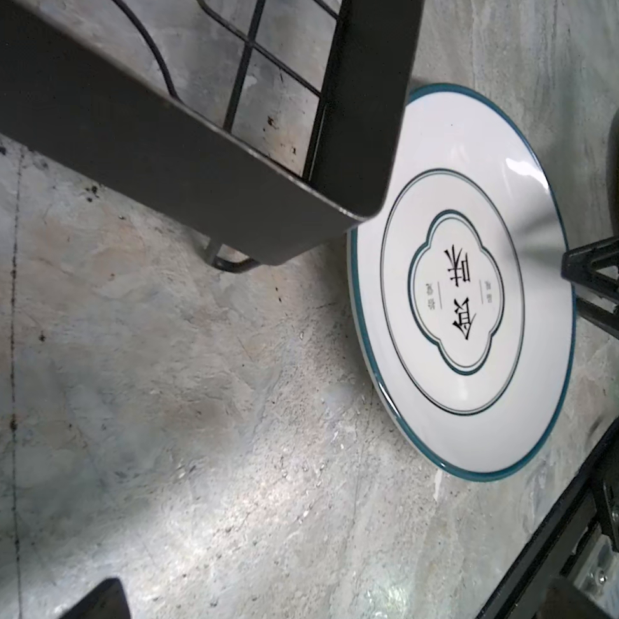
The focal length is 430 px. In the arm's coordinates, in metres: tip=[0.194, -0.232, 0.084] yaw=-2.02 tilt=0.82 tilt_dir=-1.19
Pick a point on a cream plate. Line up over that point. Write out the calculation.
Cream plate: pixel (463, 301)
Where the gripper would land: (203, 518)
Gap right in the picture ~ 0.156 m
Gap up in the picture ~ 0.094 m
Picture right, in the arm's axes = (cos(yaw), sin(yaw)) = (cos(-2.02), sin(-2.02)) = (-0.434, -0.901)
Picture up, in the arm's axes = (-sin(yaw), cos(yaw)) = (0.901, -0.434)
Move = gap right * picture right + gap up * picture up = 0.156 * (-0.434, -0.901) + 0.094 * (0.901, -0.434) = (0.017, -0.181) m
New position = tip + move = (0.194, -0.232) + (0.017, -0.181) = (0.211, -0.413) m
Distance to move = sqrt(0.017**2 + (-0.181)**2) = 0.182 m
Lined up before moving (within 0.02 m)? 0.182 >= 0.02, so no
